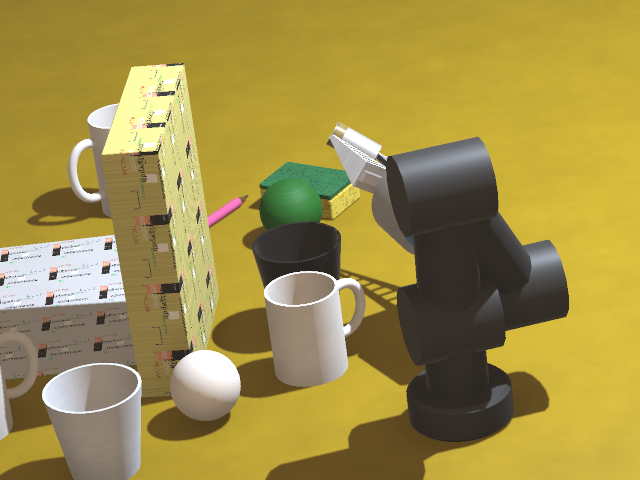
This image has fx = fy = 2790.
**Question:** What's the spatial distance between the cup located at (97, 420) and the box located at (160, 223) (m)?
**Answer:** 0.21

**Question:** How far is the ball located at (205, 385) to point (496, 152) (m)?
**Answer:** 0.62

**Question:** the depth at the ball located at (205, 385) (m)?
**Answer:** 2.60

**Question:** Quick one: depth of point (262, 273) (m)?
**Answer:** 2.74

**Question:** Say whether the cup located at (97, 420) is located less than 2 m from the camera that shot this. (Y/N)
**Answer:** N

**Question:** Less than 1.7 m from the camera: is that where the box located at (160, 223) is? (Y/N)
**Answer:** N

